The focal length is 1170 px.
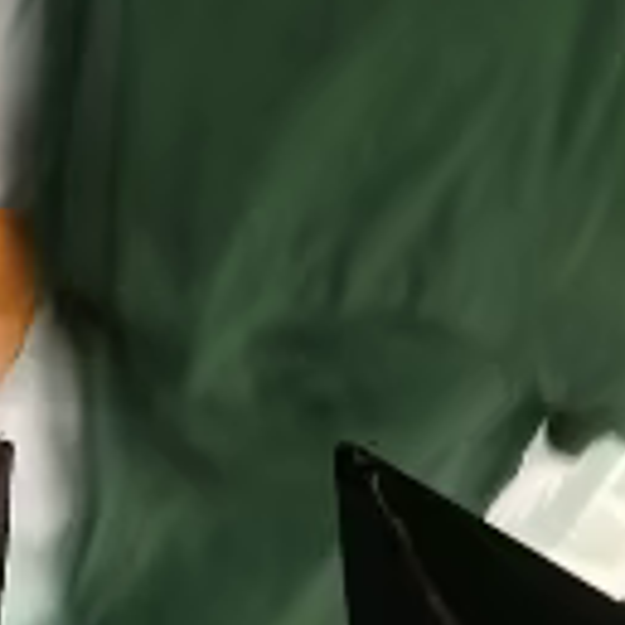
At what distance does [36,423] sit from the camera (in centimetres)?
18.5

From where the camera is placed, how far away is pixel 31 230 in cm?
16.0

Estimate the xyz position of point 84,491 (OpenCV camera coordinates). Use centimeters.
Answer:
(-4.1, 3.2, 20.7)

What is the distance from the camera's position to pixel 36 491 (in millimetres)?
194

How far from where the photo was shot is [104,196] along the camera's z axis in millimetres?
169

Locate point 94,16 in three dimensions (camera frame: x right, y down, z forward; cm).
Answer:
(-2.8, -3.8, 14.8)

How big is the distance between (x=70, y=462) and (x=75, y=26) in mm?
82

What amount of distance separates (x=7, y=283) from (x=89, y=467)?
0.175 feet

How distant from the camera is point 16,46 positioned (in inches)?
5.61

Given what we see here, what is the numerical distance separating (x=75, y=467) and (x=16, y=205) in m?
0.061

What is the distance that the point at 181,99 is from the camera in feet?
0.565

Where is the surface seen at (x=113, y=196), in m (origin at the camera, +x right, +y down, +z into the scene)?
(-0.029, -0.017, 0.171)

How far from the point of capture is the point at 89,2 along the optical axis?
0.147 metres

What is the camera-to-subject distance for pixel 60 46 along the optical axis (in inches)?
5.80

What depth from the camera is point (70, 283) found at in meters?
0.173
